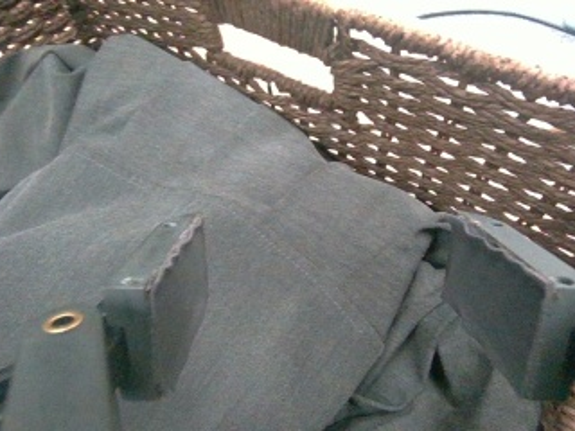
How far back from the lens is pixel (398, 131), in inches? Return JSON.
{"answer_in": 8}
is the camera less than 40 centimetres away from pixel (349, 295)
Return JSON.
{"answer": true}
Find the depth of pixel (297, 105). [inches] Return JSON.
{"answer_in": 9}
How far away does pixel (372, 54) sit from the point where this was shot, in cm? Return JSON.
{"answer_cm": 18}
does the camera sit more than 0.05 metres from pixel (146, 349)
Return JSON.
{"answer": true}
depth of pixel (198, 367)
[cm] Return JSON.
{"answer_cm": 15}
